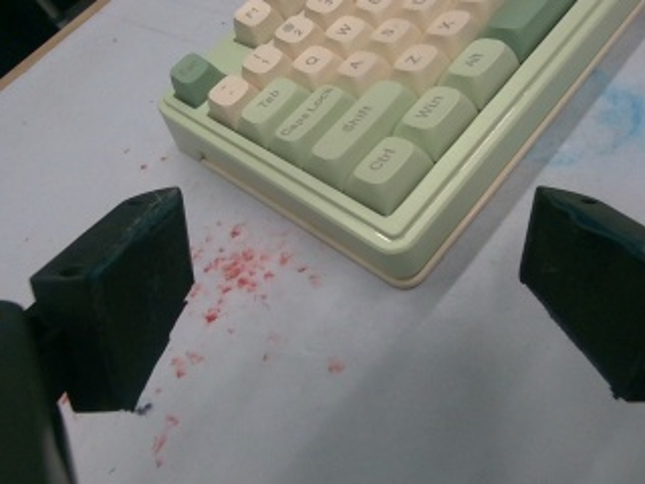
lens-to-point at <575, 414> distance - 10cm
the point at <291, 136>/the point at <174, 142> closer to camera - the point at <291, 136>
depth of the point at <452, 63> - 15cm
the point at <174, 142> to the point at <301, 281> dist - 12cm
